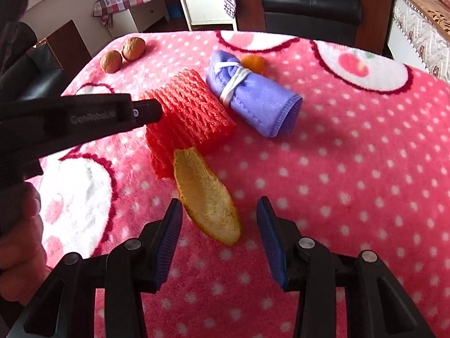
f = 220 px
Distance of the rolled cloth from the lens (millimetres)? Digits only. 143
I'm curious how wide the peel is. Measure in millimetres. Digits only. 26
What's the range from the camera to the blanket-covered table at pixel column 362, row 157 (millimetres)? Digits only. 130
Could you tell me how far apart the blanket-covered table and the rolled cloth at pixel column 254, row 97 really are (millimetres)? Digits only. 90
